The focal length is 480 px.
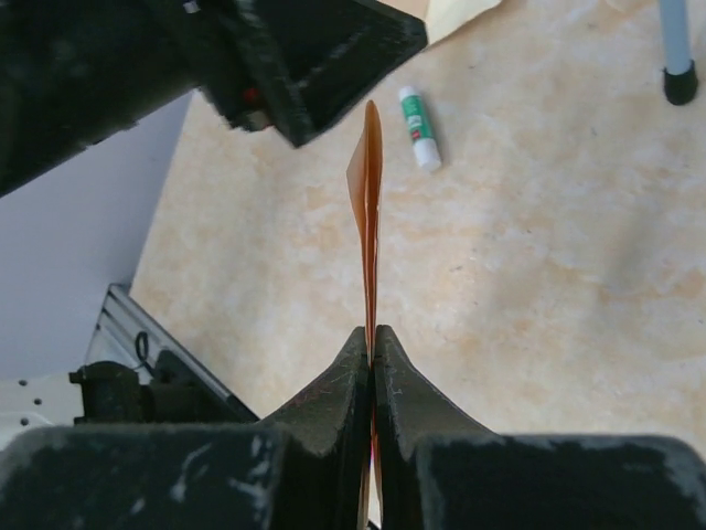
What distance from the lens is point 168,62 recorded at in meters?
0.20

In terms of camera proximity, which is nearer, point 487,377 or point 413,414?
point 413,414

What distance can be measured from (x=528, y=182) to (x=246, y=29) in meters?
0.26

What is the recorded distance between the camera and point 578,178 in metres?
0.34

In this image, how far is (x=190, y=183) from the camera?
68.4 centimetres

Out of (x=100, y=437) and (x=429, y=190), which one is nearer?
(x=100, y=437)

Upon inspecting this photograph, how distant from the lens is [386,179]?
0.45m

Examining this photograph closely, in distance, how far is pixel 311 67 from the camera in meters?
0.20

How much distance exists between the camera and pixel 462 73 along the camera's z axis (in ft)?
1.36

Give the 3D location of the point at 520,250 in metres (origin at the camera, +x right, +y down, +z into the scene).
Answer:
(0.128, -0.011, 0.358)

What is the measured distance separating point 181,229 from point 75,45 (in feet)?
1.70

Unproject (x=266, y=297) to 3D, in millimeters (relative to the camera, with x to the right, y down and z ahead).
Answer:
(-96, 36, 541)

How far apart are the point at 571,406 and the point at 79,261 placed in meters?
0.72

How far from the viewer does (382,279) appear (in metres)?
0.44

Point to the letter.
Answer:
(365, 189)

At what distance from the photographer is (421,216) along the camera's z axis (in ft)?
1.39

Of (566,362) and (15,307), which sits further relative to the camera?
(15,307)

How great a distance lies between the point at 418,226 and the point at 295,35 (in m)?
0.25
